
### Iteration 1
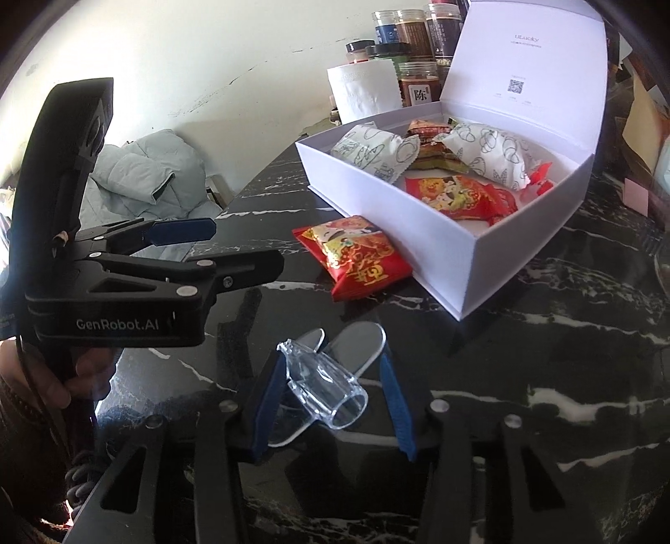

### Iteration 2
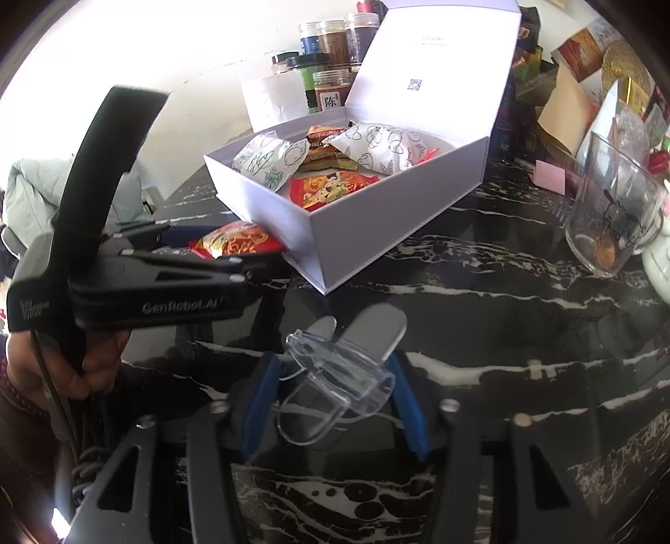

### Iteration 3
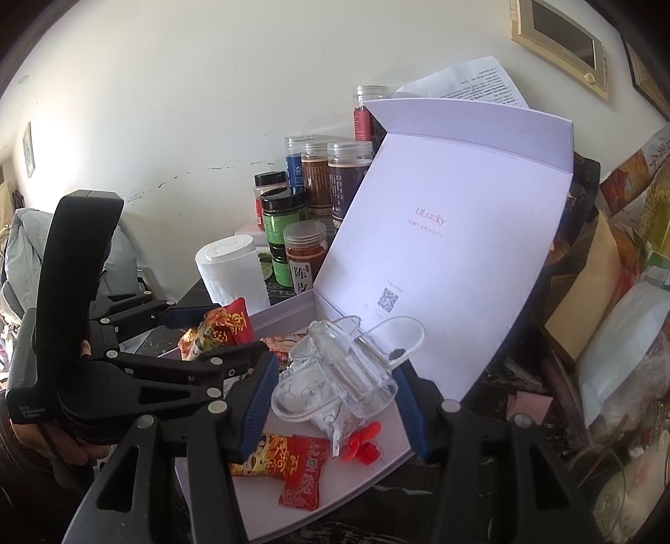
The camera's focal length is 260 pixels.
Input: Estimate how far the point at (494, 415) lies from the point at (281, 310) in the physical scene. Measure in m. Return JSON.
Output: {"answer_m": 0.286}
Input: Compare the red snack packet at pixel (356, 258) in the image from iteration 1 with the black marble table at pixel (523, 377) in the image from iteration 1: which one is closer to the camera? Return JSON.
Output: {"answer": "black marble table"}
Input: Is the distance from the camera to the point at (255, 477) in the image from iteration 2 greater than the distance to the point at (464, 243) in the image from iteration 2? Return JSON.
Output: {"answer": false}
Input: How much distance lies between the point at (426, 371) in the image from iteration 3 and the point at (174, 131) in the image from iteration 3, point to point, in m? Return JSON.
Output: {"answer_m": 0.682}
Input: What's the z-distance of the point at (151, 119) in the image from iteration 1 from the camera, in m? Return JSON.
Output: {"answer_m": 0.612}
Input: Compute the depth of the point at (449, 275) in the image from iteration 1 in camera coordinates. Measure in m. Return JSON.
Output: {"answer_m": 0.125}
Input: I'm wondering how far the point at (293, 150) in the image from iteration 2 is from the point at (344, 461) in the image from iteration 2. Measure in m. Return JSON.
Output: {"answer_m": 0.247}
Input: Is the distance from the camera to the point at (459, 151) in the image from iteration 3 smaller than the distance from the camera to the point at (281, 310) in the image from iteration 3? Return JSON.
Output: {"answer": true}
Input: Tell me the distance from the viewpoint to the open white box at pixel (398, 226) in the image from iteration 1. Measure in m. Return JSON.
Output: {"answer_m": 0.149}
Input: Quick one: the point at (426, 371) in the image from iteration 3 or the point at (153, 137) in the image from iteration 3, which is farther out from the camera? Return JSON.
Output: {"answer": "point at (153, 137) in the image from iteration 3"}
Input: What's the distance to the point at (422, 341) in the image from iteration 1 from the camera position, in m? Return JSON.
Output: {"answer_m": 0.133}
